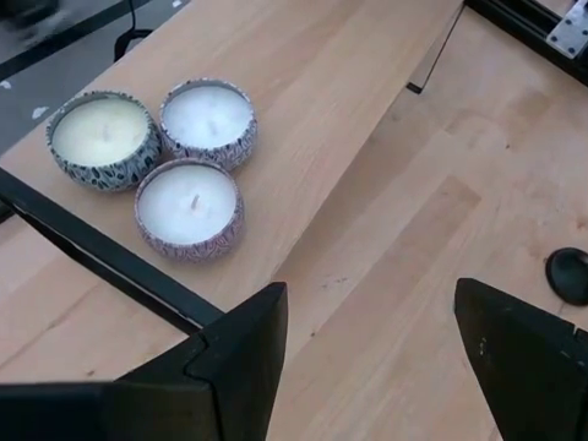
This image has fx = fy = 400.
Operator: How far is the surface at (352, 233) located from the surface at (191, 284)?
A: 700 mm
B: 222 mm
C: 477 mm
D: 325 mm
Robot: B: 222 mm
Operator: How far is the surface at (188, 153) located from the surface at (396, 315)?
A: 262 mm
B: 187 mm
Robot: A: 262 mm
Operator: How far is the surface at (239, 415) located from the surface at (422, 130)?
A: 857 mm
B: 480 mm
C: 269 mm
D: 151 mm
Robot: B: 480 mm
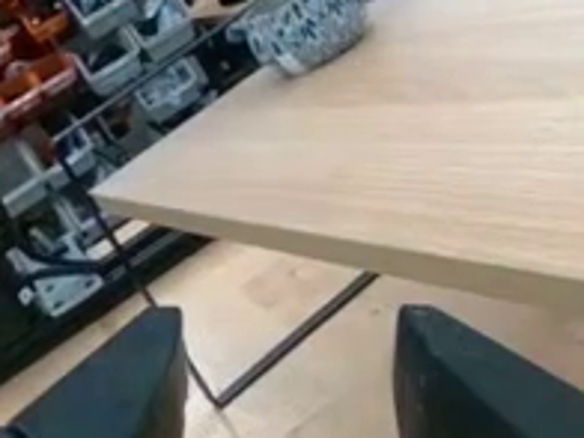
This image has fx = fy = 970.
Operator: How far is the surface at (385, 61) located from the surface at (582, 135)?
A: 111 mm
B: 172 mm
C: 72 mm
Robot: B: 172 mm
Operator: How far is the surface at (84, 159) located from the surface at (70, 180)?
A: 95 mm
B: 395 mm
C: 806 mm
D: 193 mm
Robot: A: 95 mm
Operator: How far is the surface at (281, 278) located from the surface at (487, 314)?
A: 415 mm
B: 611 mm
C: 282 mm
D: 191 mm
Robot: D: 191 mm
